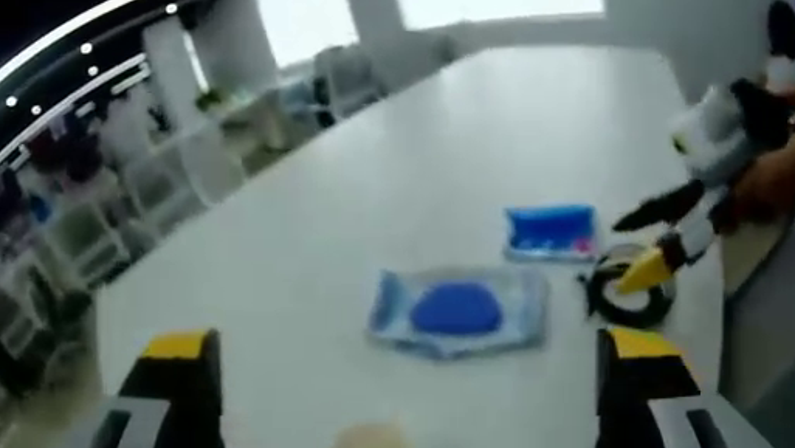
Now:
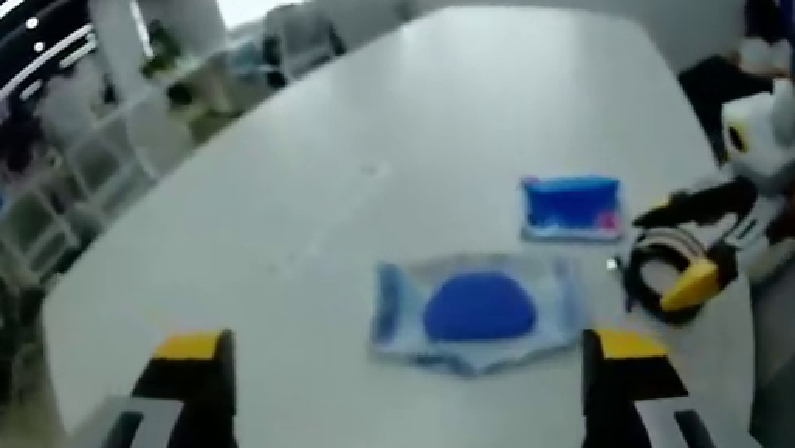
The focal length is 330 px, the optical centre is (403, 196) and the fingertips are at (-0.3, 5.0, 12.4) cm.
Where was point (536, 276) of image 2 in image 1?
[507, 287]
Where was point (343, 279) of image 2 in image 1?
[355, 285]
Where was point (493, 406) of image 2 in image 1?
[457, 385]
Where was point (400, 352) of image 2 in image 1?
[389, 338]
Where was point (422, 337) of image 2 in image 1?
[408, 327]
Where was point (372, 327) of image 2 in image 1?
[370, 319]
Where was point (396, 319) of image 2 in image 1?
[389, 313]
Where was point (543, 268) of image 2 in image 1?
[514, 281]
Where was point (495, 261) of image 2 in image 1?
[475, 274]
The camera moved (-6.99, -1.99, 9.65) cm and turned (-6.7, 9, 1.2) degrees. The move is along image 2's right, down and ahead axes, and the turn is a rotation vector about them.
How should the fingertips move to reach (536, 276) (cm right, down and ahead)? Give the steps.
Match in image 1: (507, 287)
Lens distortion: small
With the camera's turn undone = (507, 287) rotated by (6.7, -9, -1.2) degrees = (452, 243)
Parallax in x = 452 - 536 = -84 px
Pixels from centre = 452 - 403 = 49 px
Depth = (focal length * move right - pixels from centre * move ahead) / parallax = (330 * (-6.99) - 49 * 9.65) / (-84) = (-2306.7 - 472.85) / (-84) = -2779.55 / (-84) = 33.1 cm
Right of the camera ≈ 14.5 cm
Down from the camera ≈ 8.7 cm
Offset = (right, down, depth) - fingertips = (14.5, 8.7, 33.1) - (-0.3, 5.0, 12.4) = (14.8, 3.7, 20.7) cm
Between the fingers? no
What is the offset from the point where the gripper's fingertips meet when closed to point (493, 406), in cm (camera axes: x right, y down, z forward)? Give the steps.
Match in image 1: (457, 385)
Lens distortion: too large to triangulate
Depth ≈ 23.6 cm
Right of the camera ≈ 7.8 cm
Down from the camera ≈ 18.2 cm
Offset = (right, down, depth) - fingertips = (7.8, 18.2, 23.6) - (-0.3, 5.0, 12.4) = (8.1, 13.2, 11.2) cm
Between the fingers? no
